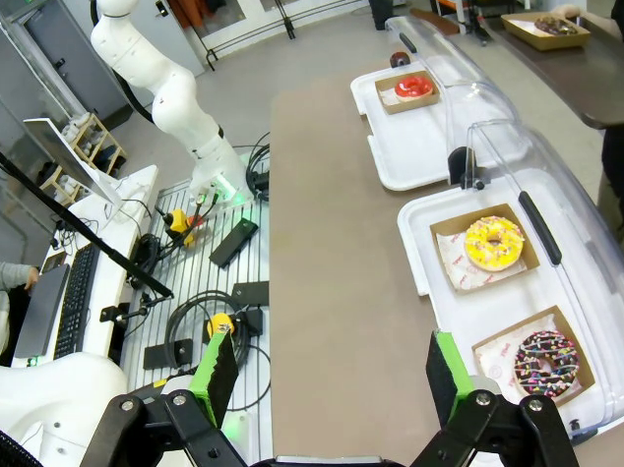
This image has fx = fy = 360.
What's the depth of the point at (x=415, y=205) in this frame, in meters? 0.601 meters
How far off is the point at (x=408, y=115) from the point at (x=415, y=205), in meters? 0.300 meters
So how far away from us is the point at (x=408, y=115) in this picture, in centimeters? 78.8 centimeters
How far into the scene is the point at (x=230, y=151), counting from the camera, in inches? 39.9 inches
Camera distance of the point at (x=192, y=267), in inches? 37.6 inches
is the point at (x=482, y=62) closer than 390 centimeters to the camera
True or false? true
